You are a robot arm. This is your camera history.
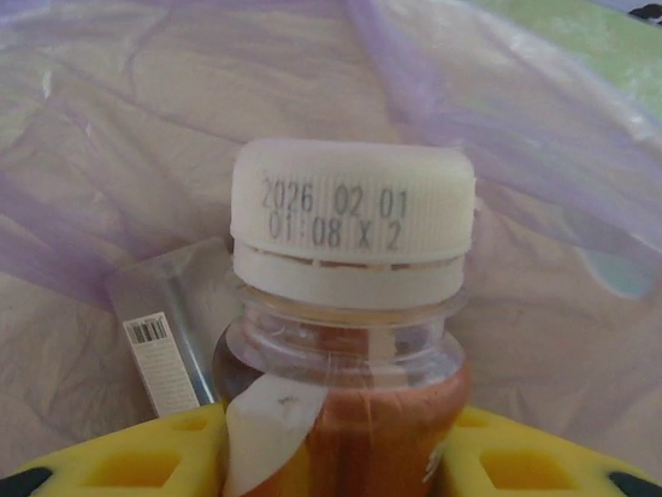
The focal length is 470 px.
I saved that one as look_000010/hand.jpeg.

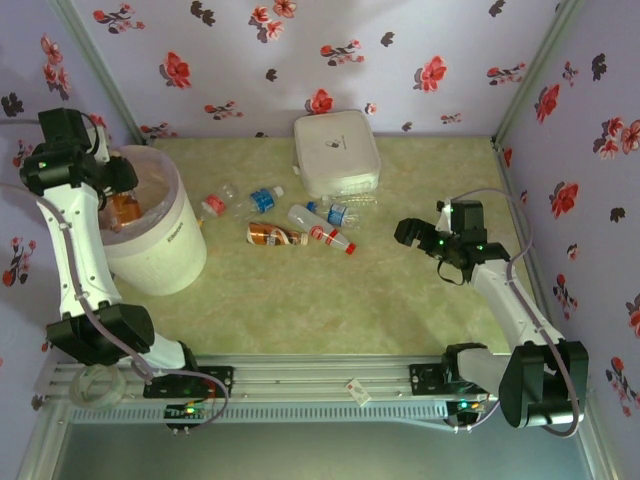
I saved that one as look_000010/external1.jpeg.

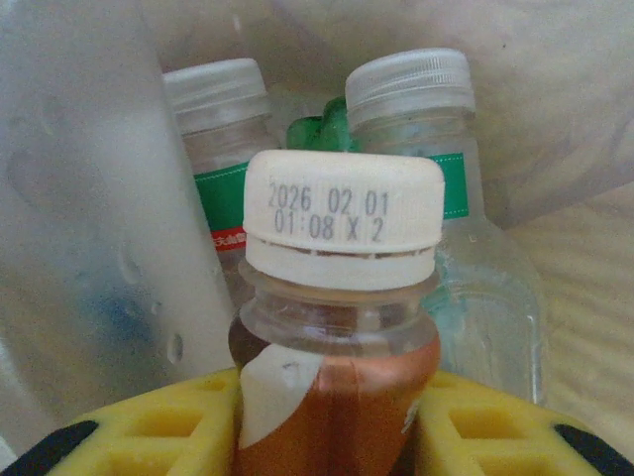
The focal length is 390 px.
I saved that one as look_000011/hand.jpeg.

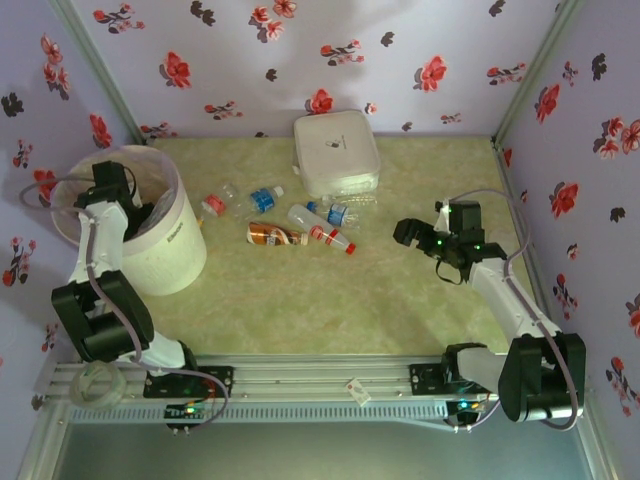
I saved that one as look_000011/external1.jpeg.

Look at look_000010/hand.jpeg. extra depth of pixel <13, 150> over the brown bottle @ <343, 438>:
78 mm
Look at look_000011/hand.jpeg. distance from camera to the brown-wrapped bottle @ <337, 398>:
58 mm
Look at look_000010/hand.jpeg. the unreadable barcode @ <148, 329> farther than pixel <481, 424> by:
158 mm
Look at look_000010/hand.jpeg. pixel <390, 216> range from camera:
61 mm
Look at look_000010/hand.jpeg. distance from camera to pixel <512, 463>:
68 mm
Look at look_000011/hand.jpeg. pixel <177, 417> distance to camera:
65 mm
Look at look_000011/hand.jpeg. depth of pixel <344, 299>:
62 mm
